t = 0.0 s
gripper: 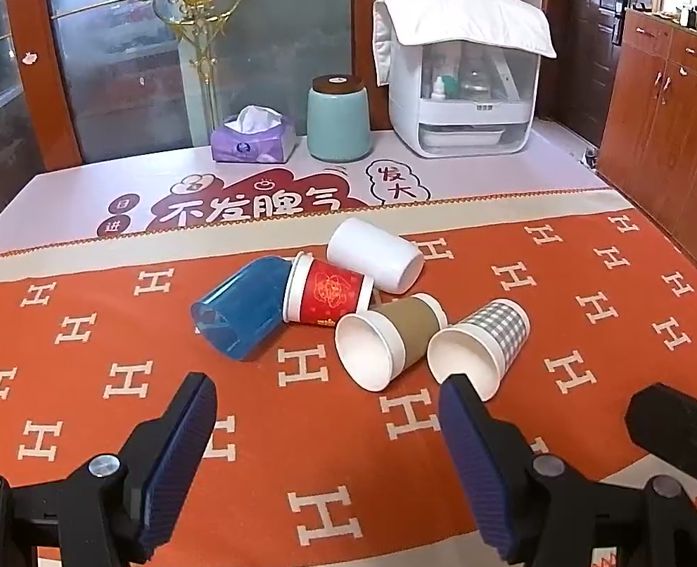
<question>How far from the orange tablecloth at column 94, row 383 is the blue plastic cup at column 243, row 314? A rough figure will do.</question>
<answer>The distance is about 17 centimetres.</answer>
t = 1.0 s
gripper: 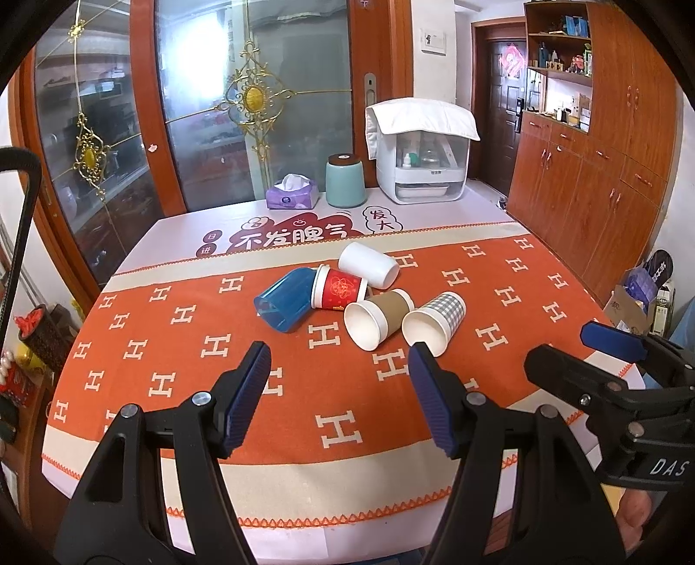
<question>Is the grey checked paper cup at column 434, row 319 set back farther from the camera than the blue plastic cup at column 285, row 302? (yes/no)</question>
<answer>No</answer>
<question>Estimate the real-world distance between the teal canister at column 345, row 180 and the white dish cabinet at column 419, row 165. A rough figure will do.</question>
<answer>I'd say 21 centimetres.</answer>
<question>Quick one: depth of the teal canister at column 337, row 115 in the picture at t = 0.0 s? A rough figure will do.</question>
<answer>The depth is 68 centimetres.</answer>
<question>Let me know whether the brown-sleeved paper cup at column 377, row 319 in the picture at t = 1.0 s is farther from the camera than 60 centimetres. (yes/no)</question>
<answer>No</answer>
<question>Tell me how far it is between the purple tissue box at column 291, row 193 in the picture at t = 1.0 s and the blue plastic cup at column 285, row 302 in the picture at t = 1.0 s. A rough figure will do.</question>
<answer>I get 44 centimetres.</answer>
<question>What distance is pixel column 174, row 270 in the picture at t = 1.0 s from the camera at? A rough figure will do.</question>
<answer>About 54 centimetres from the camera.</answer>
